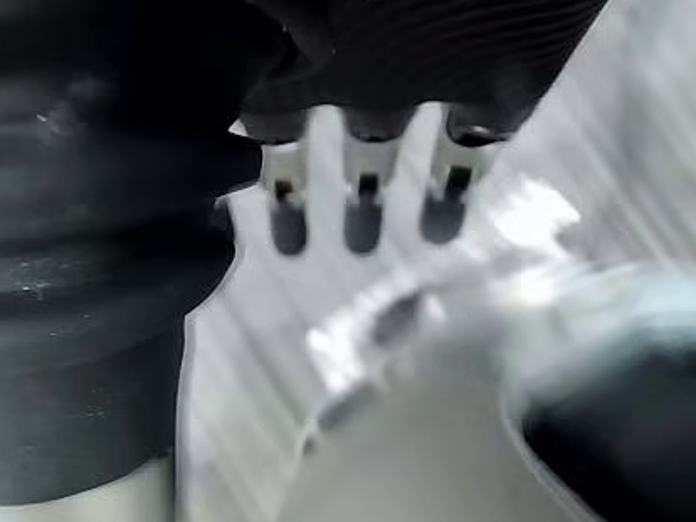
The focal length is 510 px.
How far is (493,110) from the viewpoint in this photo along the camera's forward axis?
0.115 m

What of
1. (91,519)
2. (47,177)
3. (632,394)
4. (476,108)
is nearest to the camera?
(47,177)

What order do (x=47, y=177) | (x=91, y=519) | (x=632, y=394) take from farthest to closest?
(x=632, y=394), (x=91, y=519), (x=47, y=177)

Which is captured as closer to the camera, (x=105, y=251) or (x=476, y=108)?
(x=105, y=251)

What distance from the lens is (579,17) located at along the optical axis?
8.6cm

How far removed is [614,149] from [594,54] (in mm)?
100

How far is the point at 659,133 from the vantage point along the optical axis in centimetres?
56.9

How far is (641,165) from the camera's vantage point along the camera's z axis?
1.863ft

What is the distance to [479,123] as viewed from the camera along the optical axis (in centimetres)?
12.5

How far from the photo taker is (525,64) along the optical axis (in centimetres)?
9.6

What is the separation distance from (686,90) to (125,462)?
653 millimetres

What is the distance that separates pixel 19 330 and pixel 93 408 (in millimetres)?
17

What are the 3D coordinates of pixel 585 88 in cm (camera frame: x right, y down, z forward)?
(24.4, -17.7, 57.3)

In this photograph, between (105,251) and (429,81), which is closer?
(105,251)

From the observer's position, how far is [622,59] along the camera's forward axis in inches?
22.57

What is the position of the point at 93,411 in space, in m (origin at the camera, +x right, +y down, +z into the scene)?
(-0.037, 0.022, 0.068)

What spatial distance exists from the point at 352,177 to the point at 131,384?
0.107 meters

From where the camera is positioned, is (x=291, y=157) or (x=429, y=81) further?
(x=291, y=157)

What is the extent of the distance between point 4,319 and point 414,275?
53.6 centimetres

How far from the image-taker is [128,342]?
0.209 feet

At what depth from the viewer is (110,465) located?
74mm

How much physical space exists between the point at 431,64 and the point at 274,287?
1.664 feet

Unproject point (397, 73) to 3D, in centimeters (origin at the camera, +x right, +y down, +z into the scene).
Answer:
(0.8, -3.3, 9.5)
